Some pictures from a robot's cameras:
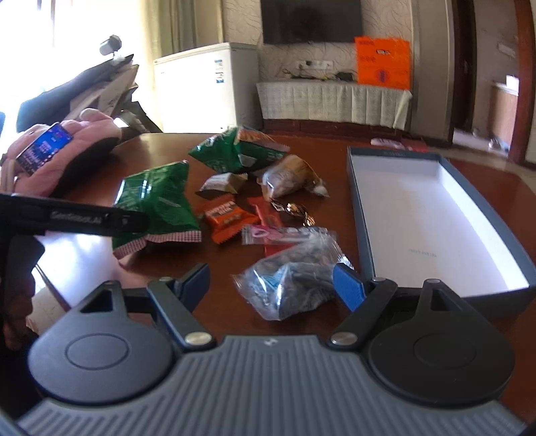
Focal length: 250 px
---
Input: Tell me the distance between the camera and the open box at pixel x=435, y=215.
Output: 27.0 centimetres
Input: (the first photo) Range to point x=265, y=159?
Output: 38.9 centimetres
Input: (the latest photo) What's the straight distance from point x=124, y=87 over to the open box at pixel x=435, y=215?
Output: 144.4 centimetres
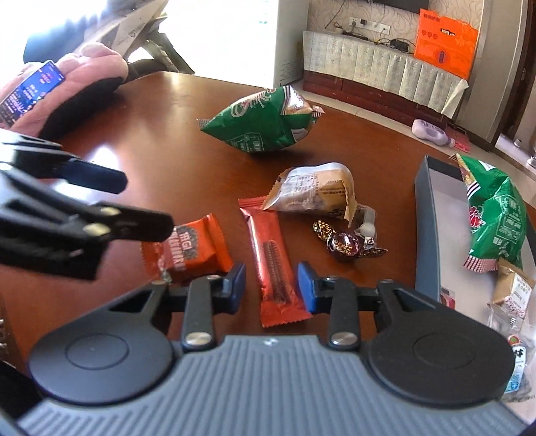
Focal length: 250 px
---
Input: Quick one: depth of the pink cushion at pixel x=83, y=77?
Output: 36.2 centimetres
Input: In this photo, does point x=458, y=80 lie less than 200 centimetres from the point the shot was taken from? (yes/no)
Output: Yes
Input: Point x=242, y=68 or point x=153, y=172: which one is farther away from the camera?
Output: Point x=242, y=68
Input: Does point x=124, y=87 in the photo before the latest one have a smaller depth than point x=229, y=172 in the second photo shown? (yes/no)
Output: No
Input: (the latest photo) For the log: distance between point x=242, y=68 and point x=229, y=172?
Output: 184.7 centimetres
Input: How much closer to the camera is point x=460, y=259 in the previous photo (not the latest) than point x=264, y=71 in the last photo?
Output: 149.2 centimetres
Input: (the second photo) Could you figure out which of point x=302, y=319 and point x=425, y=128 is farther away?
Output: Point x=425, y=128
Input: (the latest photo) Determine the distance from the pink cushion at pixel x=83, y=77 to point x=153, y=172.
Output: 36.7 centimetres
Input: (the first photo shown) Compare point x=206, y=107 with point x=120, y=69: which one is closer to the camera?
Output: Point x=120, y=69
